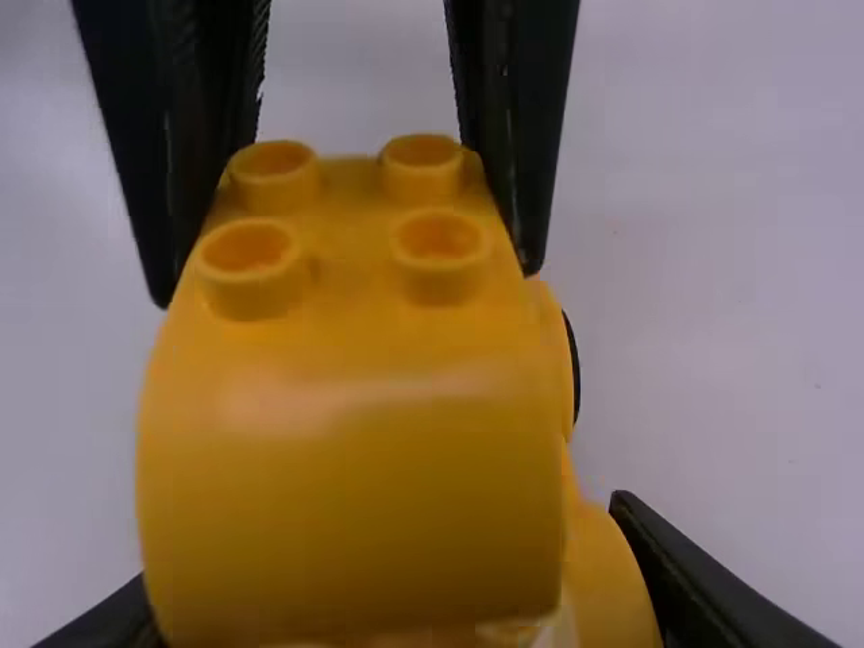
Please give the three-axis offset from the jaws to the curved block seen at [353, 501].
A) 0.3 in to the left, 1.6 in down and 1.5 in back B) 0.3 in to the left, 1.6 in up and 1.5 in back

B

